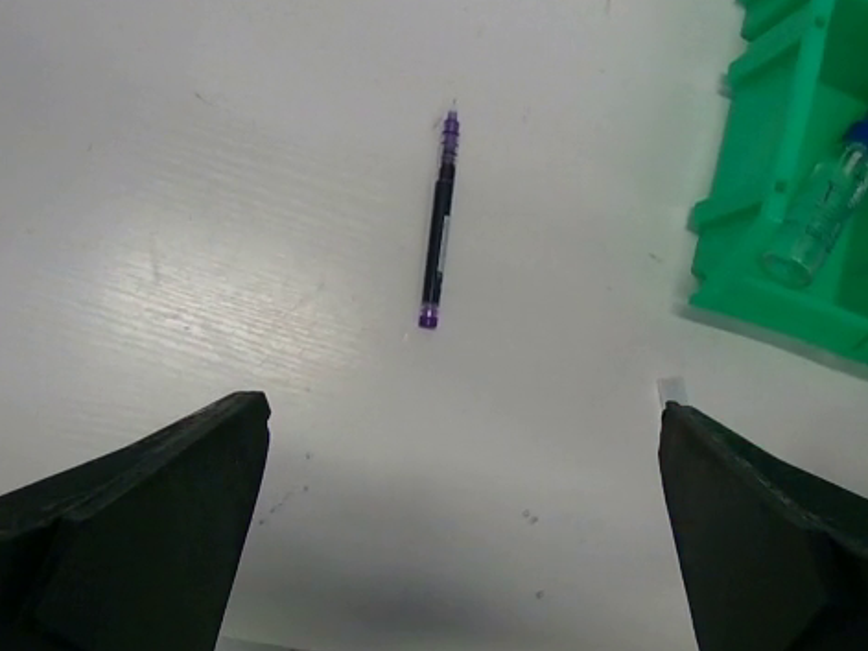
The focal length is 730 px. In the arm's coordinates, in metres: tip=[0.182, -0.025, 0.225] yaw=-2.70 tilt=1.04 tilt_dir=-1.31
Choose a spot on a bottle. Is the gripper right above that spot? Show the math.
Bottle: at (839, 183)
Where the gripper would land: (346, 420)
Gap right in the image ≈ 0.275 m
Gap up in the image ≈ 0.140 m
Image right, in the arm's axes = (cos(yaw), sin(yaw)) = (cos(-2.70), sin(-2.70)) = (-0.904, -0.427)
Image up, in the arm's axes = (-sin(yaw), cos(yaw)) = (0.427, -0.904)
Move = gap right * image right + gap up * image up = 0.275 * (-0.904, -0.427) + 0.140 * (0.427, -0.904) = (-0.189, -0.244) m
Target = tip + move = (0.182, -0.025) + (-0.189, -0.244) = (-0.007, -0.269) m
Distance to move = sqrt((-0.189)^2 + (-0.244)^2) = 0.309 m
Lined up (within 0.02 m)? 0.309 >= 0.02, so no
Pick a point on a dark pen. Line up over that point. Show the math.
Dark pen: at (445, 187)
Where the gripper would land: (346, 420)
Gap right in the image ≈ 0.046 m
Gap up in the image ≈ 0.120 m
Image right, in the arm's axes = (cos(yaw), sin(yaw)) = (cos(-2.70), sin(-2.70)) = (-0.904, -0.427)
Image up, in the arm's axes = (-sin(yaw), cos(yaw)) = (0.427, -0.904)
Move = gap right * image right + gap up * image up = 0.046 * (-0.904, -0.427) + 0.120 * (0.427, -0.904) = (0.010, -0.128) m
Target = tip + move = (0.182, -0.025) + (0.010, -0.128) = (0.192, -0.153) m
Distance to move = sqrt(0.010^2 + (-0.128)^2) = 0.128 m
Lined up to begin with (within 0.02 m)? 0.128 >= 0.02, so no
